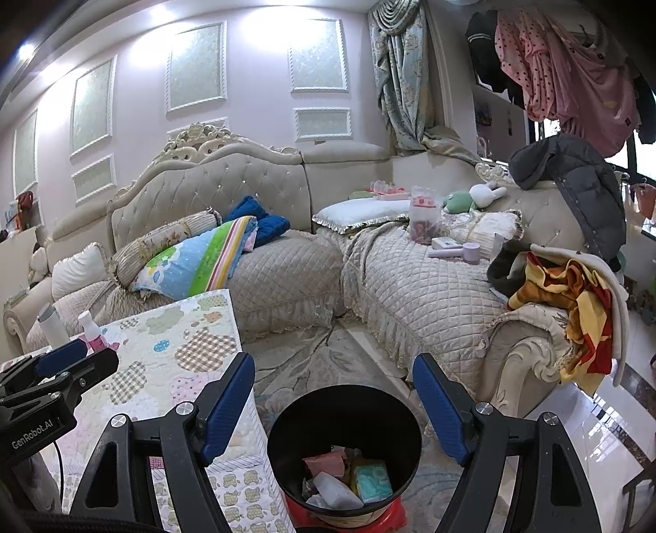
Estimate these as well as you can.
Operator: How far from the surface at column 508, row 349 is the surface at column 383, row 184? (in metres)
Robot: 1.304 metres
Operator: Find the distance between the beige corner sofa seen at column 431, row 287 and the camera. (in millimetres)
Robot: 762 millimetres
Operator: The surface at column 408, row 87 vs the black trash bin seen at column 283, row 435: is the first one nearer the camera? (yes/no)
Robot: no
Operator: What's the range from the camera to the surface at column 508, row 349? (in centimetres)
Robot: 48.1 centimetres
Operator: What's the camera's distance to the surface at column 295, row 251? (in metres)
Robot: 1.224 metres
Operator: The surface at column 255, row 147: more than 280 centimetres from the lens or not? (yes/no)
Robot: no
